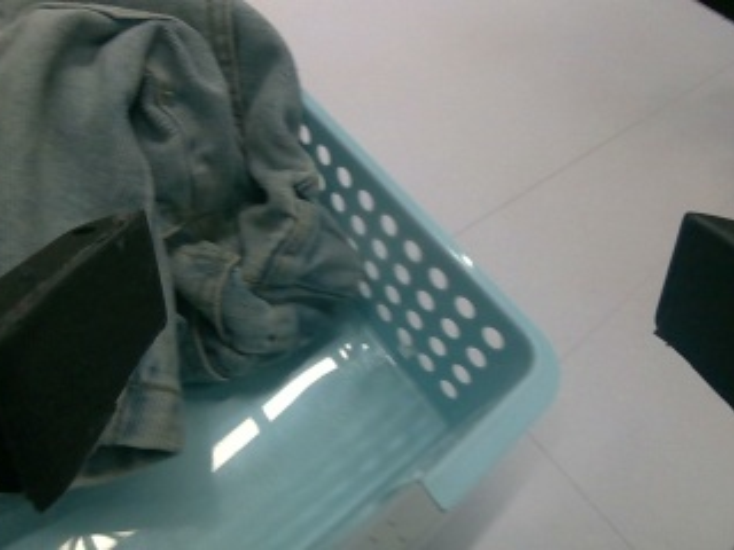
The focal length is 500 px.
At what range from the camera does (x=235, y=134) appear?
201 mm

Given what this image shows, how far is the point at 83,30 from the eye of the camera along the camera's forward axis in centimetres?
16.1

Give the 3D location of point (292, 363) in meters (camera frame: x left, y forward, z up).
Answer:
(0.034, 0.232, -0.041)

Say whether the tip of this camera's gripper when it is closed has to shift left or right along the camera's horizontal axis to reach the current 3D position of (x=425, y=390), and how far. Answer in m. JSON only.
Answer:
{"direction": "right", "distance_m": 0.020}

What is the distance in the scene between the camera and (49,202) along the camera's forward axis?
0.154 meters

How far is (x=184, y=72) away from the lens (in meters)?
0.181

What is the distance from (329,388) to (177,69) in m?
0.144

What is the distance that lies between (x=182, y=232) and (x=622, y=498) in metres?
0.227

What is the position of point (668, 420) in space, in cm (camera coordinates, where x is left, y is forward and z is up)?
(-15.4, 24.9, -7.4)

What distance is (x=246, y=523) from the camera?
192mm

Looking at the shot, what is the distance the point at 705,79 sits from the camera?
456mm

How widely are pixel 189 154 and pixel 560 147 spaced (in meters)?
0.274

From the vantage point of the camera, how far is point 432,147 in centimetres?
33.6

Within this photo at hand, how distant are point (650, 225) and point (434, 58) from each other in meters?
0.208

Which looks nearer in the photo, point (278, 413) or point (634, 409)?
point (278, 413)

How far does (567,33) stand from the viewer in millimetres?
460

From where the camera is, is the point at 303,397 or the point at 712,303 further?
the point at 303,397

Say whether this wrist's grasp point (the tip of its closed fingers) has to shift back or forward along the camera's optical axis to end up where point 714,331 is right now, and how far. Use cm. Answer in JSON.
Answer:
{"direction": "back", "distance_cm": 3.3}

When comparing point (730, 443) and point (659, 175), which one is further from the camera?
point (659, 175)

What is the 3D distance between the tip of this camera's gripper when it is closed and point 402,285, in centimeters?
10.4

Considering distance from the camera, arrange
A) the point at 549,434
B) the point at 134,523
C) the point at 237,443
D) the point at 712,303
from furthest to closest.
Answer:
1. the point at 549,434
2. the point at 237,443
3. the point at 134,523
4. the point at 712,303

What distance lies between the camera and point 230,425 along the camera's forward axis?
0.211 meters

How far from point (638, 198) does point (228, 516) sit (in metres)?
0.323

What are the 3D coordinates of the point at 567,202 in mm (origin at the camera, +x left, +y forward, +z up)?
(-134, 328, 48)

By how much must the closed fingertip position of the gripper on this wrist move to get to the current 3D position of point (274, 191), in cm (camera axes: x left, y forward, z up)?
(4.3, 8.7, 2.8)

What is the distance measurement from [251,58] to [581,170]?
24.6 centimetres

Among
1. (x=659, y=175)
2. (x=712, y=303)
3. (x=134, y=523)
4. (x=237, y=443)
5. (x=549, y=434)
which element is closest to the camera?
(x=712, y=303)
